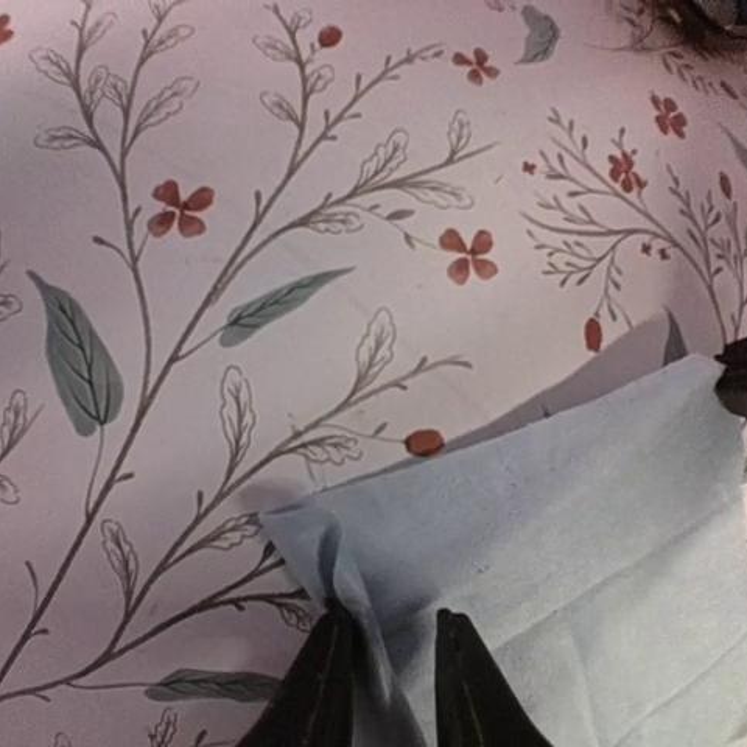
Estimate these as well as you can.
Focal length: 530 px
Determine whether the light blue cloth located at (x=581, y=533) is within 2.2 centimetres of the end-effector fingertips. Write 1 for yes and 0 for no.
0
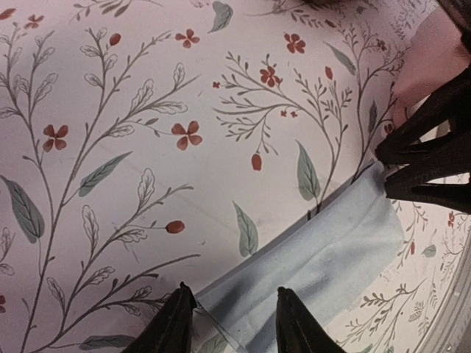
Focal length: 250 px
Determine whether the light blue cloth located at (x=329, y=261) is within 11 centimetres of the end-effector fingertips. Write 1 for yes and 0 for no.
1
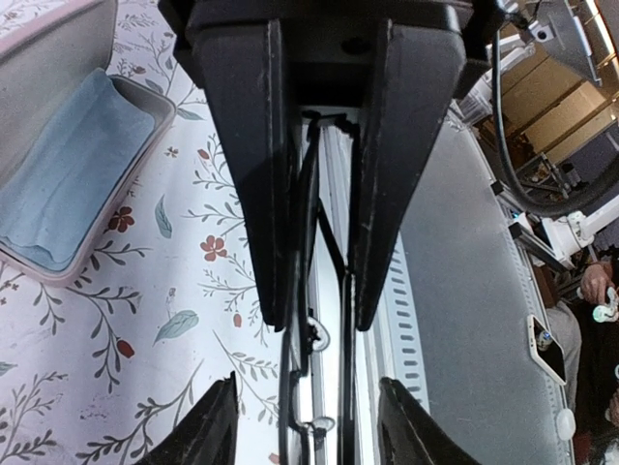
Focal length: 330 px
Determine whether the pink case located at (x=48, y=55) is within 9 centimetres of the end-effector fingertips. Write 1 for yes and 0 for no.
0
